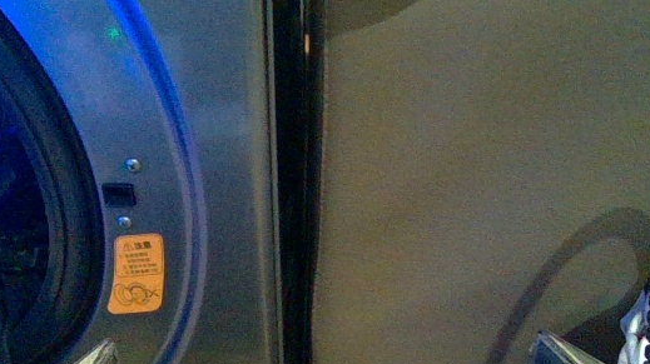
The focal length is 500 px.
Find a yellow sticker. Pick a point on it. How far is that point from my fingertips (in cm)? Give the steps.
Where the fingertips would meet: pixel (312, 348), depth: about 10.0 cm
Yellow sticker: pixel (138, 285), depth: about 32.3 cm
Forward = object depth - fingertip depth = 32.3 - 10.0 = 22.3 cm
Right of the fingertips: about -9.5 cm
Down from the fingertips: about 1.0 cm
Total distance = sqrt(forward^2 + right^2 + down^2) = sqrt(22.3^2 + (-9.5)^2 + 1.0^2) = 24.3 cm
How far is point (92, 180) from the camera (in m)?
0.290
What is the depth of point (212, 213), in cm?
29.0
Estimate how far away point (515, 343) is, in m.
0.345
